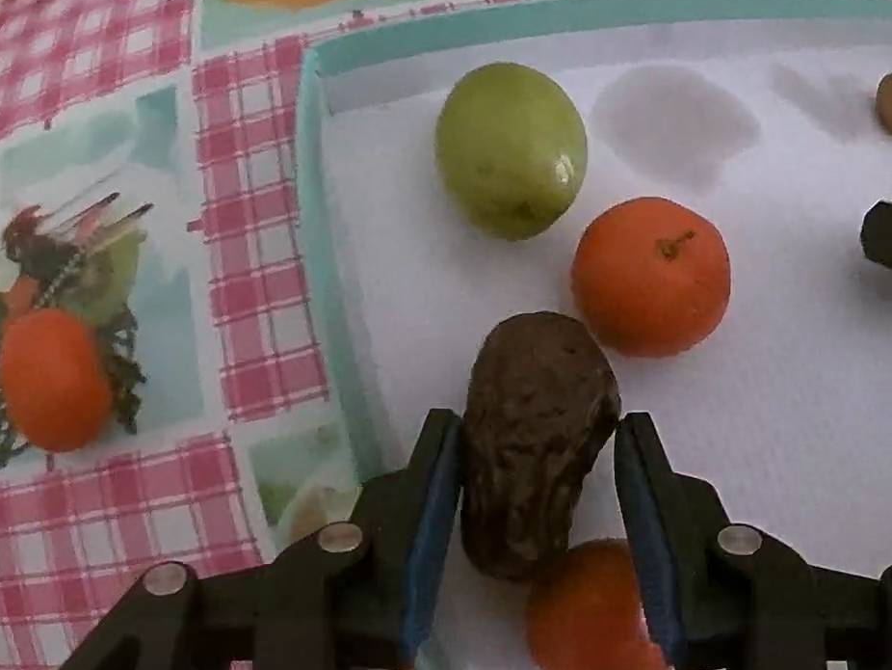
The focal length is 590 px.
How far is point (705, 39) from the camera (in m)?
0.19
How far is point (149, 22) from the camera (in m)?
0.18
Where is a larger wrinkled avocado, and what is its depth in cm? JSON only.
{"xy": [540, 416], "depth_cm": 10.8}
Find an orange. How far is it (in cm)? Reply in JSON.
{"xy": [653, 264], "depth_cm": 12.6}
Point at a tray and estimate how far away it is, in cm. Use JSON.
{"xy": [856, 420], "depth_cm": 15.0}
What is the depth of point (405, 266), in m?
0.15
